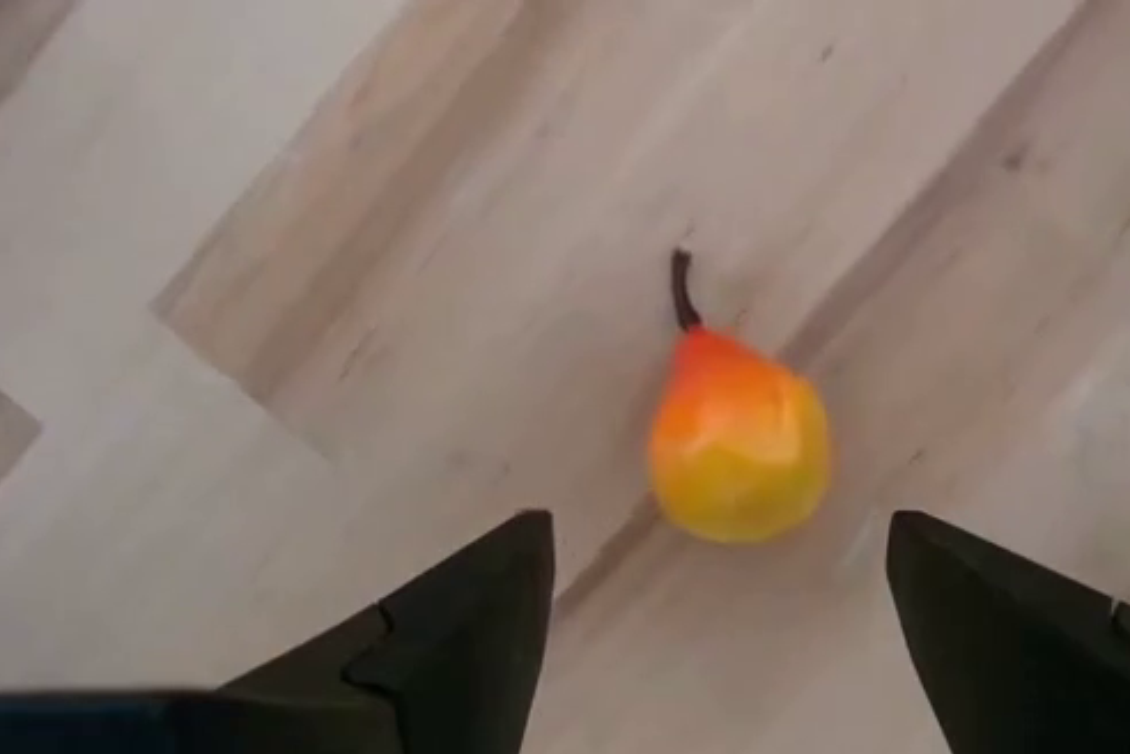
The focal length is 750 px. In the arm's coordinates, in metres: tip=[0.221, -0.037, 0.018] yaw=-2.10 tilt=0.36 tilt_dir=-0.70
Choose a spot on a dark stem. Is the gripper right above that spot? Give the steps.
Dark stem: pixel (690, 320)
Where the gripper would land: (719, 542)
Offset right in the image: about -0.002 m
Offset up in the image: about 0.038 m
Image right, in the arm's axes = (cos(yaw), sin(yaw)) = (cos(-2.10), sin(-2.10)) = (-0.505, -0.863)
Image up, in the arm's axes = (-sin(yaw), cos(yaw)) = (0.863, -0.505)
Move = offset right * image right + offset up * image up = -0.002 * (-0.505, -0.863) + 0.038 * (0.863, -0.505) = (0.034, -0.017) m
Target = tip + move = (0.221, -0.037) + (0.034, -0.017) = (0.255, -0.054) m
Length of the move = sqrt(0.034^2 + (-0.017)^2) = 0.038 m
Lined up (within 0.02 m)? 0.038 >= 0.02, so no
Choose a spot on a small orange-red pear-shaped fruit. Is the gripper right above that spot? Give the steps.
Small orange-red pear-shaped fruit: pixel (736, 444)
Where the gripper would land: (719, 542)
Offset right in the image: about 0.003 m
Offset up in the image: about 0.015 m
Image right, in the arm's axes = (cos(yaw), sin(yaw)) = (cos(-2.10), sin(-2.10)) = (-0.505, -0.863)
Image up, in the arm's axes = (-sin(yaw), cos(yaw)) = (0.863, -0.505)
Move = offset right * image right + offset up * image up = 0.003 * (-0.505, -0.863) + 0.015 * (0.863, -0.505) = (0.011, -0.010) m
Target = tip + move = (0.221, -0.037) + (0.011, -0.010) = (0.232, -0.047) m
Length of the move = sqrt(0.011^2 + (-0.010)^2) = 0.015 m
Lined up (within 0.02 m)? 0.015 < 0.02, so yes
